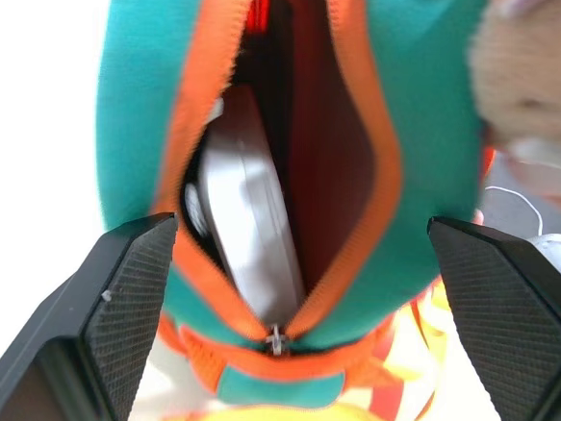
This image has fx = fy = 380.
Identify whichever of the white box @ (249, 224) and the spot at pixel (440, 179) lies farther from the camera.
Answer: The white box @ (249, 224).
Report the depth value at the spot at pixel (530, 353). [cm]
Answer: 6.5 cm.
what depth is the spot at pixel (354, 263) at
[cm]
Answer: 11.2 cm.
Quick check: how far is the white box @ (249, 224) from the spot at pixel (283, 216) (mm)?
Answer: 12 mm.
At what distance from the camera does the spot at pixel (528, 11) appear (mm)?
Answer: 71 mm.
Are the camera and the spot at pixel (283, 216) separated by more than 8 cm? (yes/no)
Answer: Yes.
